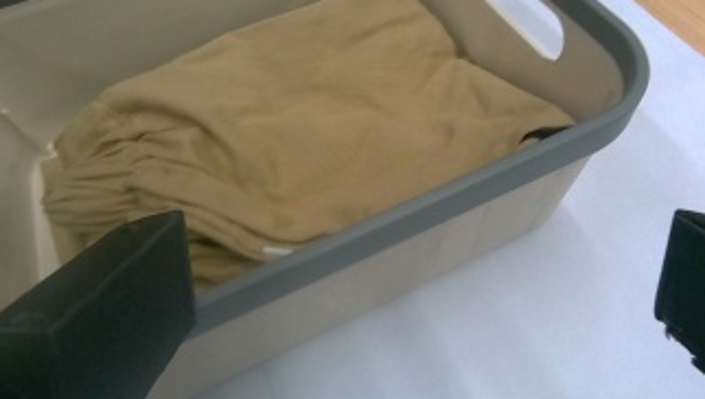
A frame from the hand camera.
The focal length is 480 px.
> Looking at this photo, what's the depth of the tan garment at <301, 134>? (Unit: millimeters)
230mm
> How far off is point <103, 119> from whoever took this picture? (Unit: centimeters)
23.2cm
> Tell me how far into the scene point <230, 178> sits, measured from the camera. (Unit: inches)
8.3in
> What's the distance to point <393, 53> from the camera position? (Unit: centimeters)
25.3cm
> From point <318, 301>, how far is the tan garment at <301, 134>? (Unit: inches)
3.6in
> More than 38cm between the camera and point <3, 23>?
no
